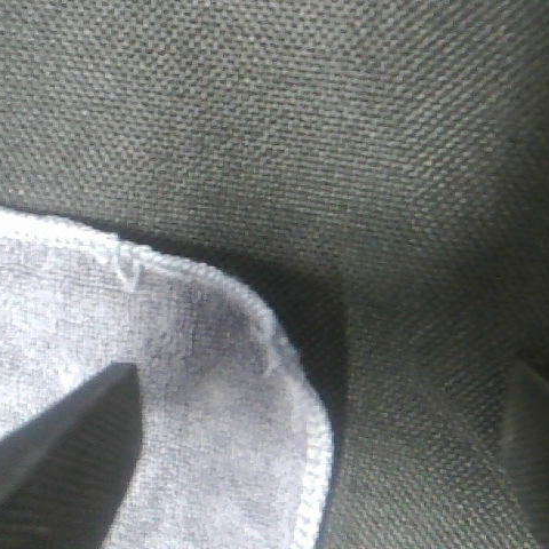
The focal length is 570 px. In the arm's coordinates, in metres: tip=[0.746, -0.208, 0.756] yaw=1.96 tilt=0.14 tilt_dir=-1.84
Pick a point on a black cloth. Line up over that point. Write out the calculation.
Black cloth: pixel (445, 183)
Spot straight below the gripper: (326, 385)
Gap right in the picture: about 0.024 m
Gap up in the picture: about 0.045 m
Picture right, in the arm's axes = (cos(yaw), sin(yaw)) = (cos(1.96), sin(1.96)) = (-0.379, 0.925)
Picture up, in the arm's axes = (-sin(yaw), cos(yaw)) = (-0.925, -0.379)
Move = gap right * picture right + gap up * picture up = 0.024 * (-0.379, 0.925) + 0.045 * (-0.925, -0.379) = (-0.051, 0.005) m
New position = tip + move = (0.746, -0.208) + (-0.051, 0.005) = (0.695, -0.203) m
Length of the move = sqrt((-0.051)^2 + 0.005^2) = 0.051 m
Lined up already (within 0.02 m)? 0.051 >= 0.02, so no
